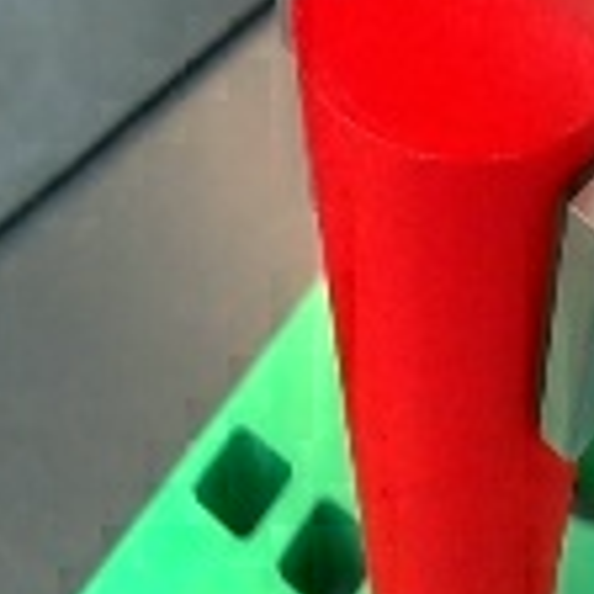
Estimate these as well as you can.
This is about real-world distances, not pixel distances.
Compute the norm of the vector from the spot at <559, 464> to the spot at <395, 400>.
Just about 37 mm.

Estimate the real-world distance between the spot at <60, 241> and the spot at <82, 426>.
About 88 mm apart.

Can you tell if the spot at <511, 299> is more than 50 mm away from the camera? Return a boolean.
true

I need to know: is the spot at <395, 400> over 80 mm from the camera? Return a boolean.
true

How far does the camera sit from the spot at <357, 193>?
About 117 mm from the camera.

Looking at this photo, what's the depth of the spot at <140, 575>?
I'd say 279 mm.

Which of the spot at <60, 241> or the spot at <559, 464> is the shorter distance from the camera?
The spot at <559, 464> is nearer the lens.

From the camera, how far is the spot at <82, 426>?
Looks like 374 mm.

